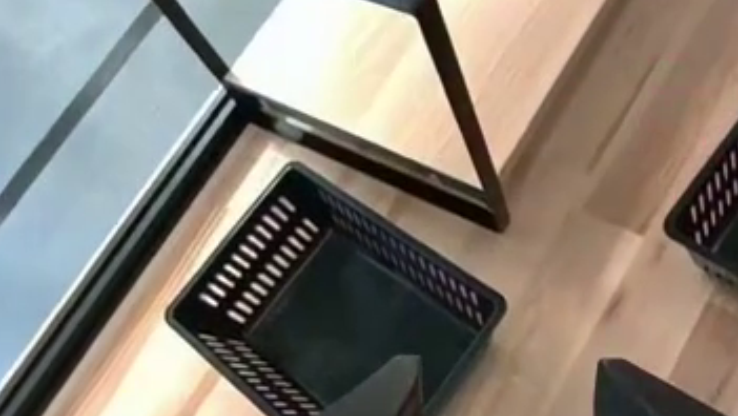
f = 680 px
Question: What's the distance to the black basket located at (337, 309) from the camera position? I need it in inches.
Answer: about 16.0 inches

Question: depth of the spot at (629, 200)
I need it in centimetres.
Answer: about 37.3 centimetres

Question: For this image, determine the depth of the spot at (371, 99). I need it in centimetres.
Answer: about 41.1 centimetres

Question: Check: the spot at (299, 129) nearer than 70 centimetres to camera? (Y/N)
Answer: Y

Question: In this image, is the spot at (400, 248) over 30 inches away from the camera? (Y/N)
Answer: N

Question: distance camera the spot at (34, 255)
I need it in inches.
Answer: about 73.8 inches

